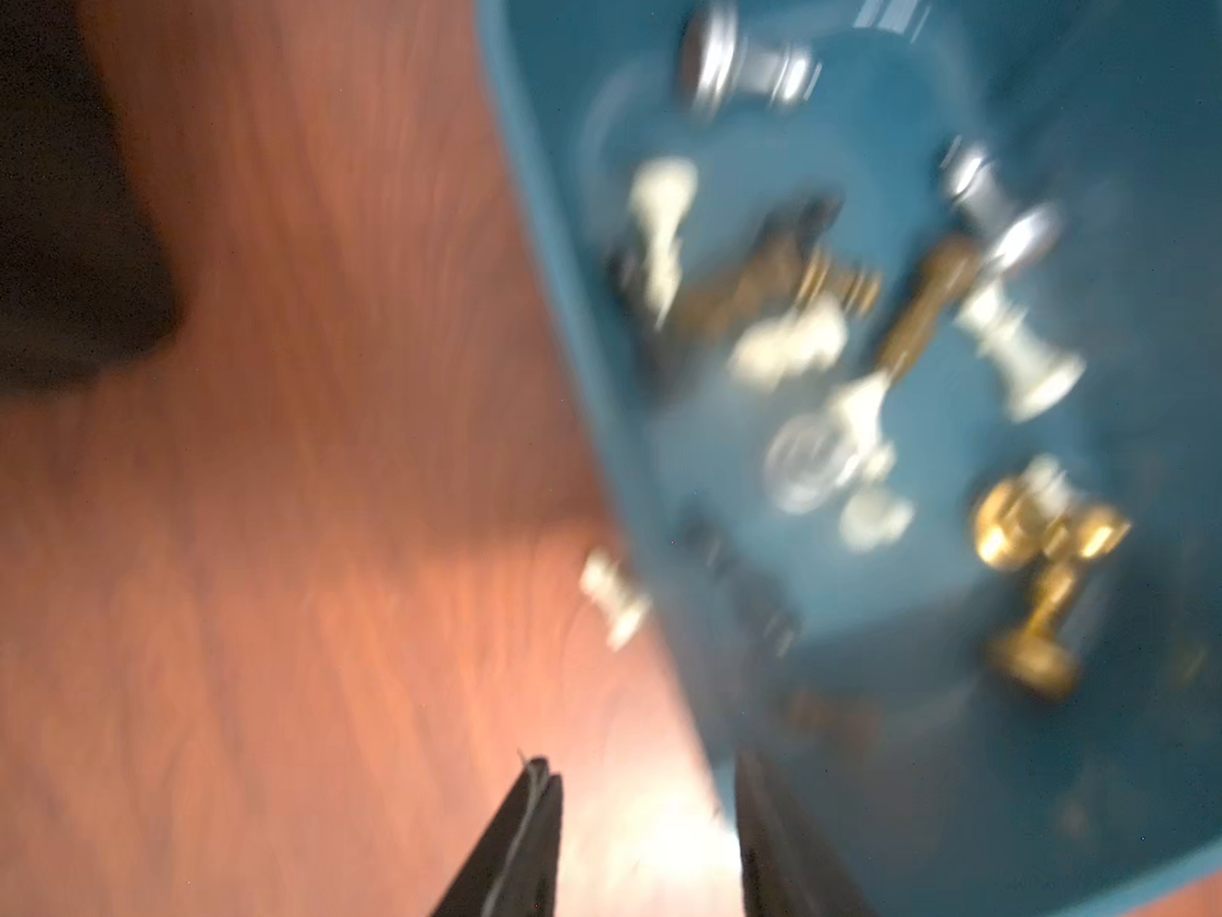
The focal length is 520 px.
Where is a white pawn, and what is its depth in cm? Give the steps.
Pixel: (662, 194)
Opposite edges: (645, 299), (669, 156)
Size in the image = √((669 - 645)² + (299 - 156)²) = 145 px
Actual size ≈ 4.6 cm
Depth = focal length · actual size / size in the image = 520 · 4.6 / 145 = 16.5 cm
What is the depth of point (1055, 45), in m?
0.15
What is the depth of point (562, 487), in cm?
17.4
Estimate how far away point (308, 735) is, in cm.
17.1
